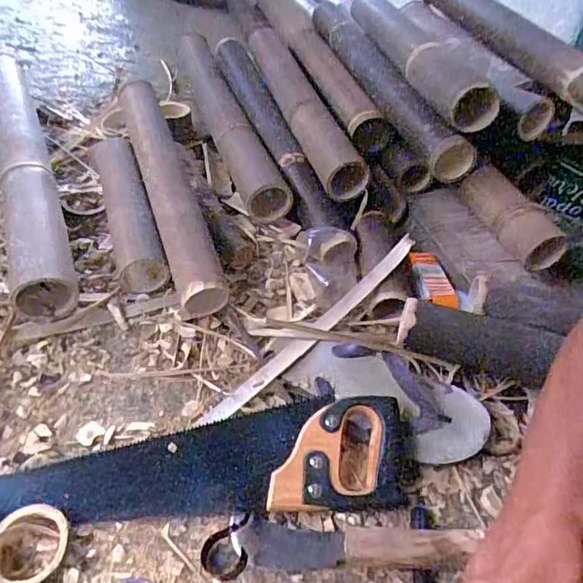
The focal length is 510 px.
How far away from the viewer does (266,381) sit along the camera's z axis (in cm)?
59.5

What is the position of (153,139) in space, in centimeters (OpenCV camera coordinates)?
(-21.5, -23.5, 77.8)

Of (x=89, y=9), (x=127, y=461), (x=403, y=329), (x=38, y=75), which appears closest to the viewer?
(x=127, y=461)

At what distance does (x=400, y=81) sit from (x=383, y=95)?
0.107 feet

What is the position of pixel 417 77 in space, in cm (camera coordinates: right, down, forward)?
(20.1, -34.1, 80.5)

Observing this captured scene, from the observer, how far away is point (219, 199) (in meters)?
0.802

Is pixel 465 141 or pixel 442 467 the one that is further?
pixel 465 141

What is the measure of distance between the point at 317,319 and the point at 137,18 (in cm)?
101.9

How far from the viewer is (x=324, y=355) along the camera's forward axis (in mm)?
613

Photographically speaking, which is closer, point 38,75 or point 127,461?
point 127,461

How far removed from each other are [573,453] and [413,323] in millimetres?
306

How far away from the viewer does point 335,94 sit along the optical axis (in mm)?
852

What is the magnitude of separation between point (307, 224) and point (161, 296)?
0.859 ft

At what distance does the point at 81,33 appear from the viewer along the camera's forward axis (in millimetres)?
1178

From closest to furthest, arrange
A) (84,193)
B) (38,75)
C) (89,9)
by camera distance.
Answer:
(84,193)
(38,75)
(89,9)

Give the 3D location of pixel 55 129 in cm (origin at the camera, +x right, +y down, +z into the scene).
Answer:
(-43.0, -29.6, 91.0)

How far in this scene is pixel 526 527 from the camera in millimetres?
259

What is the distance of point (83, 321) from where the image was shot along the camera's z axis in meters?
0.636

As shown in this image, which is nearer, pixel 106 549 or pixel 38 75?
pixel 106 549

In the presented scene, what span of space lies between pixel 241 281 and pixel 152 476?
28.2cm

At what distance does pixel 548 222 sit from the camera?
71.8 centimetres

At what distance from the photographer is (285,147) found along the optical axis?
0.850 meters

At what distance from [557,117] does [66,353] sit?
2.353 ft
